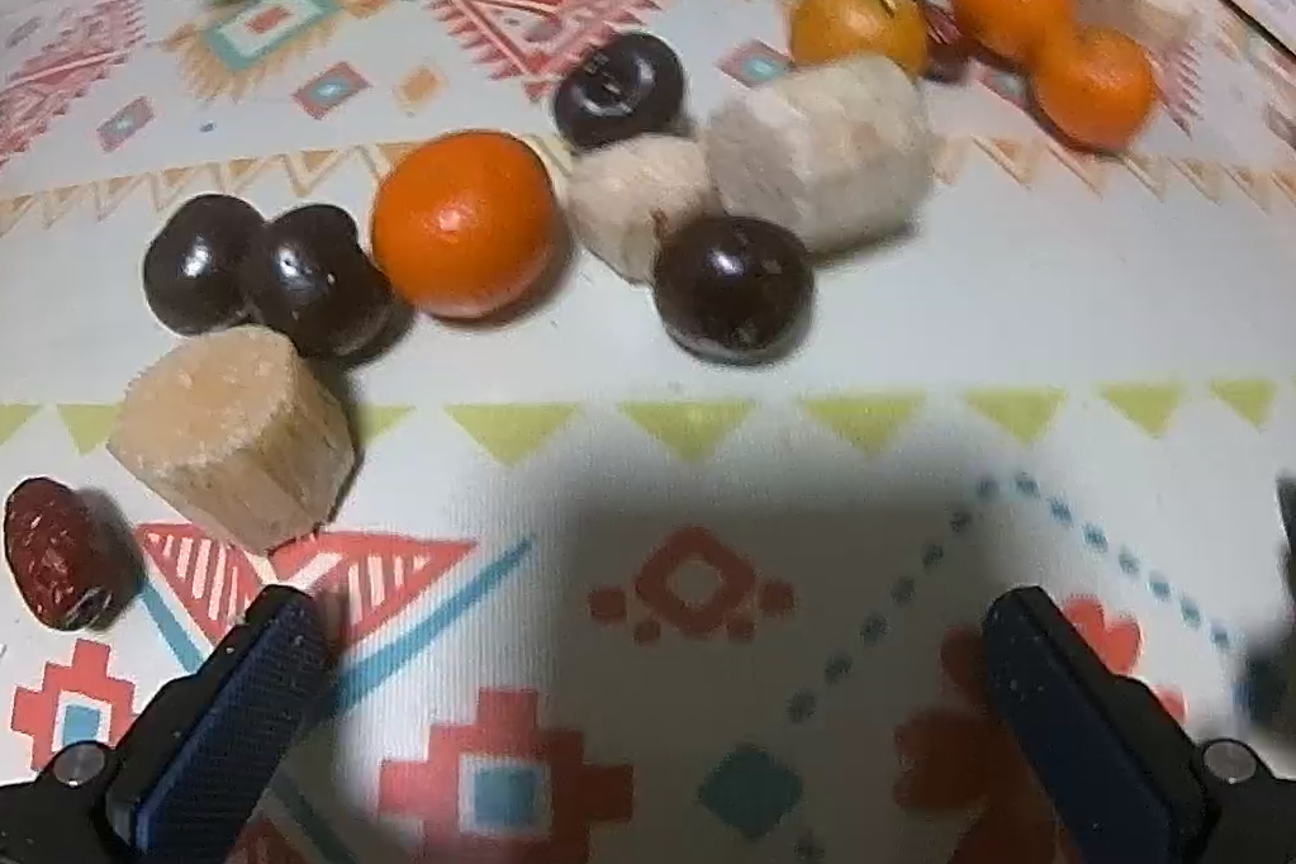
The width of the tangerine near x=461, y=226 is 3.3 centimetres.
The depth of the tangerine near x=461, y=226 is 12.5 centimetres.
